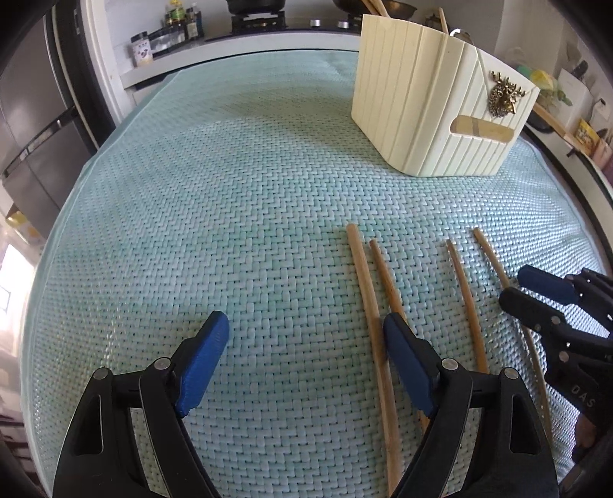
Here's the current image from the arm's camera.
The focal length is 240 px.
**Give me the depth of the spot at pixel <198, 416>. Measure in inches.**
3.6

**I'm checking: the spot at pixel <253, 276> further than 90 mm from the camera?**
Yes.

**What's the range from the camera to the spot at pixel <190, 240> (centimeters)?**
14.6

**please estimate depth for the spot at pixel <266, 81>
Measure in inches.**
12.0

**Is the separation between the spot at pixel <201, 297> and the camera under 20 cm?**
Yes.

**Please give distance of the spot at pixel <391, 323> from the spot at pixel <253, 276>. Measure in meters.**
0.079

